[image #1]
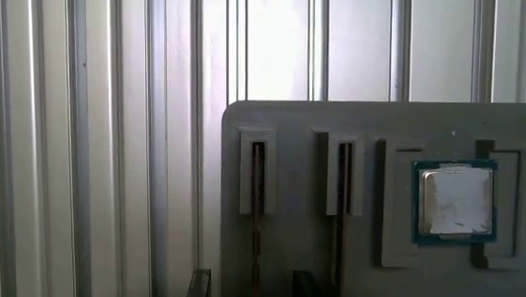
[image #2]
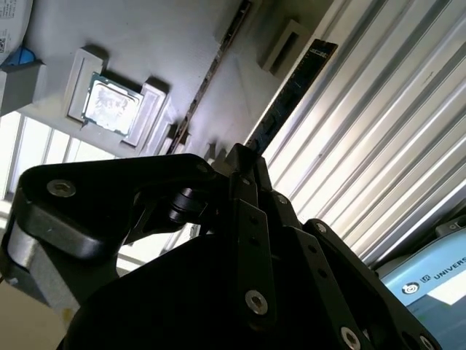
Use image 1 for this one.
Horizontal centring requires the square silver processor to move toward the left.
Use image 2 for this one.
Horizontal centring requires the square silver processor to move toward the right.
